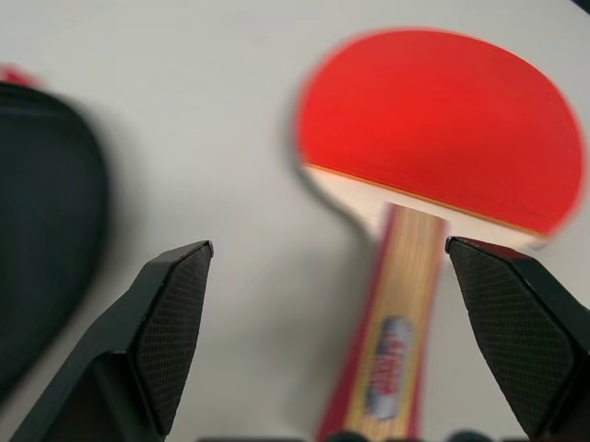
Q1. How far away from the viewer does the surface at (530, 234) sit (mm)? Tell me briefly.
A1. Roughly 194 mm.

Q2. i need the depth for the table tennis paddle near (442, 120)
Answer in mm. Tell me briefly.
A2. Roughly 232 mm from the viewpoint.

Q3. Tell which is farther away: the surface at (400, 306) or the surface at (317, 293). Answer in a sentence.
A3. The surface at (317, 293) is further.

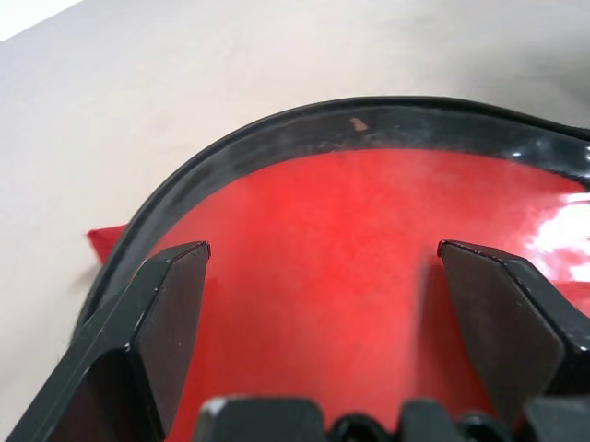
Q4. How far away from the viewer does the paddle near (369, 275) sit (mm)? Tell me briefly.
A4. Roughly 111 mm.

Q5. i need the depth for the surface at (513, 320)
Answer in mm. Tell me briefly.
A5. Roughly 69 mm from the viewpoint.

Q6. Tell which is farther away: the surface at (435, 333) or the surface at (365, 226). Answer in a sentence.
A6. The surface at (365, 226) is further.

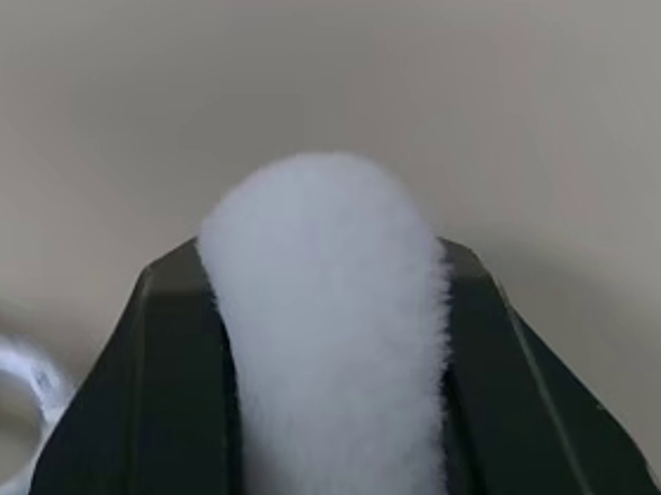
Q7. How far away from the viewer does the surface at (278, 261) sit (mm)? Tell me briefly.
A7. Roughly 73 mm.

Q8. i need the depth for the surface at (110, 441)
Answer in mm. Tell me briefly.
A8. Roughly 64 mm from the viewpoint.

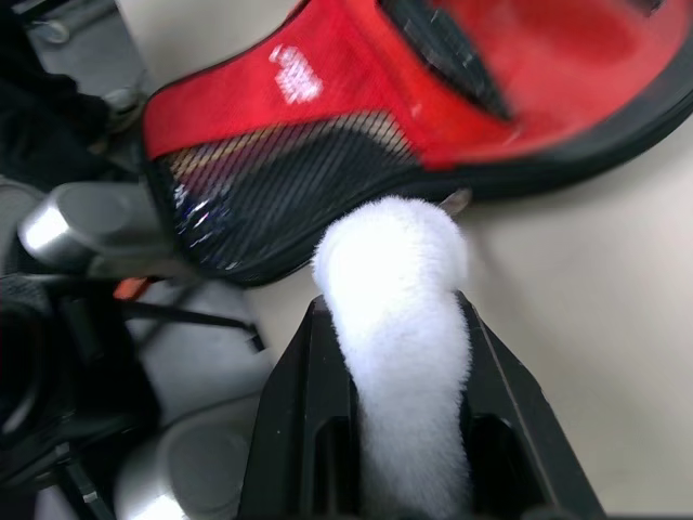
Q9. How far away from the viewer does the surface at (348, 228) sit (mm)? Tell me briefly.
A9. Roughly 76 mm.

Q10. i need the depth for the surface at (295, 394)
Answer in mm. Tell me briefly.
A10. Roughly 63 mm from the viewpoint.

